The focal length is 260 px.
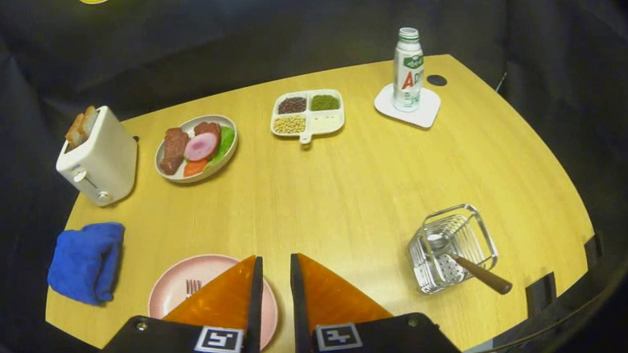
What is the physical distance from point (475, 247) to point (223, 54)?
0.722m

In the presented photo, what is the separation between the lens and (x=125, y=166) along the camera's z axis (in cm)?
45.3

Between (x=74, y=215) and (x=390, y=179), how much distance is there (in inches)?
27.89

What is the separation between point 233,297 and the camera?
0.332 ft

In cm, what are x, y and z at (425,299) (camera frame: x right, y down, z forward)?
(15.8, 19.6, 29.3)

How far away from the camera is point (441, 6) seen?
519 millimetres

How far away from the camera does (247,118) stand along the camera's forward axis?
59.7 cm

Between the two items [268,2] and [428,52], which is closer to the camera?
[268,2]

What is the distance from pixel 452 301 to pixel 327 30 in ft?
2.314

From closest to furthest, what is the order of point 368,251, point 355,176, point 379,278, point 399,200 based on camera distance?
point 379,278
point 368,251
point 399,200
point 355,176

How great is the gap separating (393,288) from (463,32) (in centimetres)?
83.5

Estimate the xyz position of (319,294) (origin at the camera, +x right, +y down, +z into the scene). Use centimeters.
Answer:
(0.4, 6.2, 10.8)

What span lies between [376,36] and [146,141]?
2.350ft

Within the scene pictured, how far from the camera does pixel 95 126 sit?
1.229 ft

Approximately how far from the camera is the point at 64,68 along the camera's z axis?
413 millimetres

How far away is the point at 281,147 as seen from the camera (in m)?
0.523

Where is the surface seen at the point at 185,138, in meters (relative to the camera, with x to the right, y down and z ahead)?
(-0.289, -0.096, 0.532)

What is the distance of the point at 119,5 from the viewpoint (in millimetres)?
341

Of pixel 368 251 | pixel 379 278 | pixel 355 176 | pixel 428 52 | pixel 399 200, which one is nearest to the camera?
pixel 379 278

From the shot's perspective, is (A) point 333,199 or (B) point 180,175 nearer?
(A) point 333,199

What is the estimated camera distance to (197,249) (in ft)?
1.237

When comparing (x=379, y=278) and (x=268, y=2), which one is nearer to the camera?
(x=379, y=278)

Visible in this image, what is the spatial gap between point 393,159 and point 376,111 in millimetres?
159
